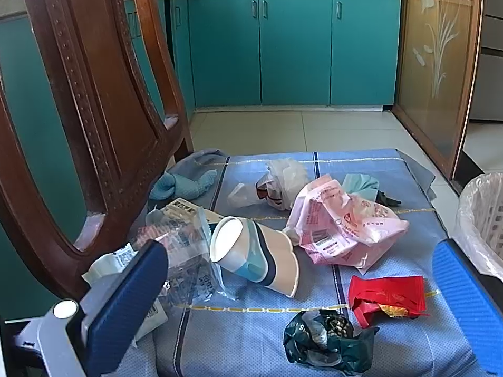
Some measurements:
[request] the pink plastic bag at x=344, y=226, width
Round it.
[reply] 9 cm
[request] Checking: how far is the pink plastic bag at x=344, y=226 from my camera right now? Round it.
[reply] 33 cm
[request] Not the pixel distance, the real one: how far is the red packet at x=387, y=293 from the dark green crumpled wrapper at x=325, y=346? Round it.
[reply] 9 cm
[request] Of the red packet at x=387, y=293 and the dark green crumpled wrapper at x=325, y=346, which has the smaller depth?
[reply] the dark green crumpled wrapper
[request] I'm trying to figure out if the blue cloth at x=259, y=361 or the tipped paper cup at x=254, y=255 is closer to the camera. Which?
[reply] the blue cloth
